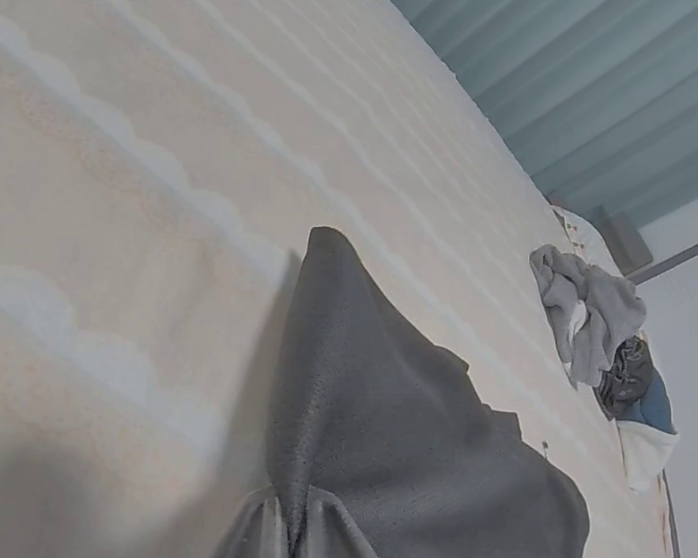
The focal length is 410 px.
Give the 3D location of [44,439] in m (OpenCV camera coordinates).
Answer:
(-0.071, 0.038, 0.076)

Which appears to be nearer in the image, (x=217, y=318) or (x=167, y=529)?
(x=167, y=529)

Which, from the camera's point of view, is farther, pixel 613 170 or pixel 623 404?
pixel 613 170

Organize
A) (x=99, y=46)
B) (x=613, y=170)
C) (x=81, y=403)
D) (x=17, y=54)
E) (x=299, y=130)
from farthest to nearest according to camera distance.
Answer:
(x=613, y=170) → (x=299, y=130) → (x=99, y=46) → (x=17, y=54) → (x=81, y=403)

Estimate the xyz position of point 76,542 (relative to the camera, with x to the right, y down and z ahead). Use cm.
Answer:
(-6.1, 6.1, 7.1)

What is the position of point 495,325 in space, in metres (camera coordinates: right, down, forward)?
(0.126, 0.039, 0.345)

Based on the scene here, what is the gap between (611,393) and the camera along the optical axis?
0.60 metres

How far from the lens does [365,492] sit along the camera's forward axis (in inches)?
5.33

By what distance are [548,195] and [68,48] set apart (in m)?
1.83

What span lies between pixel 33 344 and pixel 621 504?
0.70m

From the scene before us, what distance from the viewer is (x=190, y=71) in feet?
0.60

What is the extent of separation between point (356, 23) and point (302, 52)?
0.873ft

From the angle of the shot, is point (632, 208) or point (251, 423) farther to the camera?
point (632, 208)

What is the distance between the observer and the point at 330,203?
8.83 inches

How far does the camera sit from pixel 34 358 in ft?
0.27

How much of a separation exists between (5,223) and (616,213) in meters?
2.05

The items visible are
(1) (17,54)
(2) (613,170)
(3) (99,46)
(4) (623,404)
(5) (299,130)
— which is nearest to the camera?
(1) (17,54)

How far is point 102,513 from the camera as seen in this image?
7.8cm

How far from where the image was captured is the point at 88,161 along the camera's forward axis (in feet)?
0.39

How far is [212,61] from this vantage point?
0.666 feet

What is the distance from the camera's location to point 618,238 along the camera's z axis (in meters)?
1.61

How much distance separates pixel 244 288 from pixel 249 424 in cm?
5.0

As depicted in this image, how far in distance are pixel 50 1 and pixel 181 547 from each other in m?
0.22
